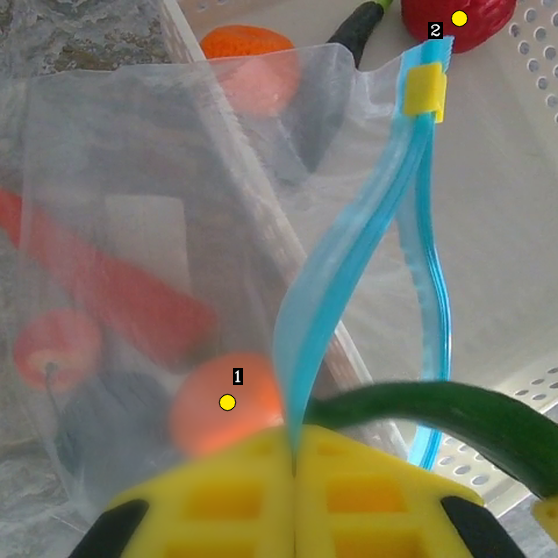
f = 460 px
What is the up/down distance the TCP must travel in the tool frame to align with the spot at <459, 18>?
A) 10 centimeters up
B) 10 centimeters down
A
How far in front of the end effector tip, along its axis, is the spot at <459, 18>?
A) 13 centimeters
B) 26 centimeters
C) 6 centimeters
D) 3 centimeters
B
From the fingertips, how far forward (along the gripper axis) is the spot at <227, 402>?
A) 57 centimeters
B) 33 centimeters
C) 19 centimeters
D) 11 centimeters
D
